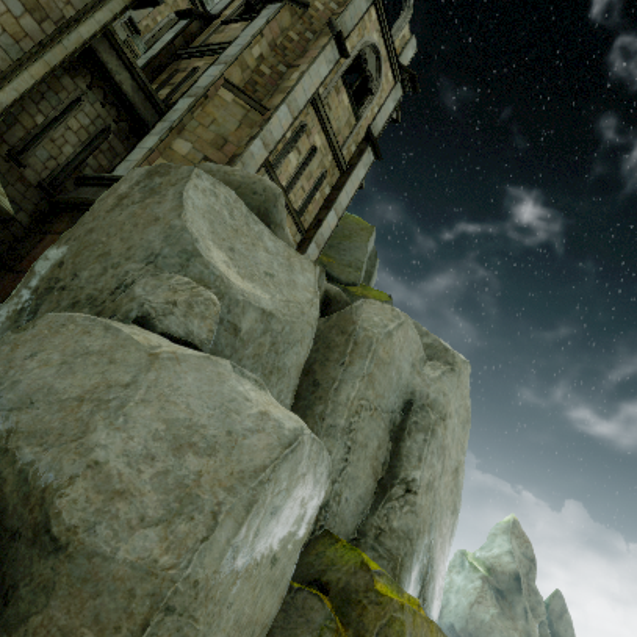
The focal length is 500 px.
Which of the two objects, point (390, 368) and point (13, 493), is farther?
point (390, 368)

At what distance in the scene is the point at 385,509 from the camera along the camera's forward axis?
1225 cm

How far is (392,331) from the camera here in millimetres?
12927

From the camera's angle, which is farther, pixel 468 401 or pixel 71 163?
pixel 468 401

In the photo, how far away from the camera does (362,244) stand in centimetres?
2317

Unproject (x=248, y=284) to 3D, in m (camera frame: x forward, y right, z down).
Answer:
(9.83, -1.29, -0.63)

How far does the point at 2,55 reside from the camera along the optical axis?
39.0 ft

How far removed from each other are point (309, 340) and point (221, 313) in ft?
9.04

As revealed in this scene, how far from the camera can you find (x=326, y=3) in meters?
18.7

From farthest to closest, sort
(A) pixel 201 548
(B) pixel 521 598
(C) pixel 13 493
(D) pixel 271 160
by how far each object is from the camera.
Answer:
1. (B) pixel 521 598
2. (D) pixel 271 160
3. (C) pixel 13 493
4. (A) pixel 201 548

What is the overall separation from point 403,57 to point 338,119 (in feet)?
26.1

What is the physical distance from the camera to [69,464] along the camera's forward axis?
531 centimetres

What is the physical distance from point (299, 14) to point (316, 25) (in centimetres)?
66

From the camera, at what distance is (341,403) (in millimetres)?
11690

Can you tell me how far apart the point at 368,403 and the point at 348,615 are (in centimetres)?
494

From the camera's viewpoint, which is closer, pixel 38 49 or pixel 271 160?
pixel 38 49

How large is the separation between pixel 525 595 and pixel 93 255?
191 feet

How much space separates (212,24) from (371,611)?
20.6m

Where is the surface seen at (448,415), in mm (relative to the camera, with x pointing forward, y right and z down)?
(15068, 4079, 3040)

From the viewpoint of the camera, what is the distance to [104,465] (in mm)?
5310

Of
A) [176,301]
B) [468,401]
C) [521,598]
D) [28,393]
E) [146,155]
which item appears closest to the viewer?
[28,393]

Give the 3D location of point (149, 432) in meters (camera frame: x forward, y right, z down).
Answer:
(5.71, -1.83, 1.28)

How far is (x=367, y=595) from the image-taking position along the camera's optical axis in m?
8.65
